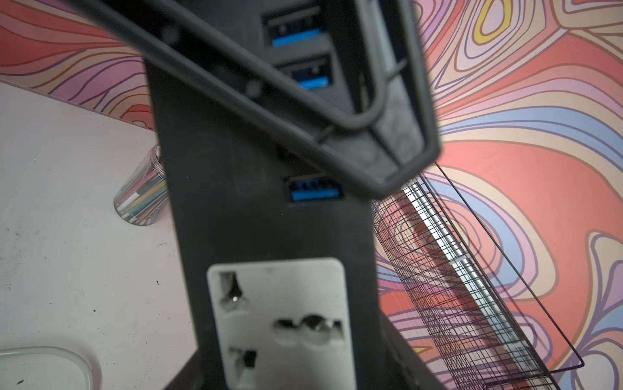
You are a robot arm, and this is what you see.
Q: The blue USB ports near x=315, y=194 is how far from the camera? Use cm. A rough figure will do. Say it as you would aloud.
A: Five centimetres
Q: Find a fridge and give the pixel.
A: Not in this picture
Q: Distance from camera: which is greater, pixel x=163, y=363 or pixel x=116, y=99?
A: Pixel x=116, y=99
